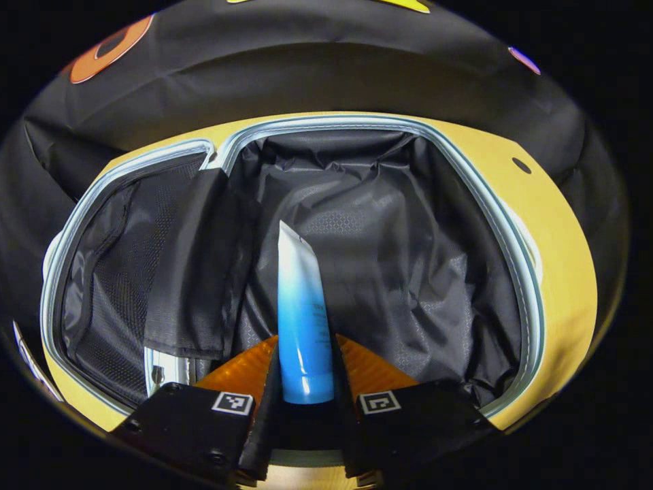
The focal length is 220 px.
**Question:** Please give distance of the point at (298, 134) from the blue tube @ (304, 320). Use centimeters.
**Answer:** 19.9cm

**Question:** How far are the point at (290, 375) and the point at (455, 264) from each other in centimeters?
**Answer:** 16.0cm

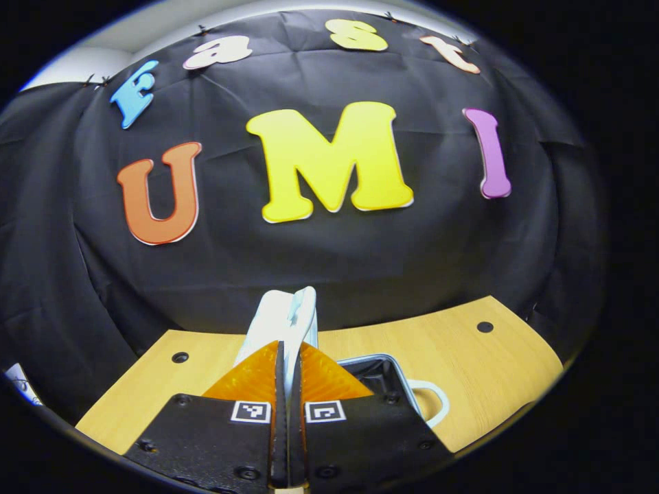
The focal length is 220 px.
**Question:** Please give distance of the point at (454, 146) from the point at (443, 259). Use centimeters.
**Answer:** 32.1cm

**Question:** How far are the point at (367, 256) and the point at (455, 341) from each other in centimeters?
**Answer:** 33.0cm

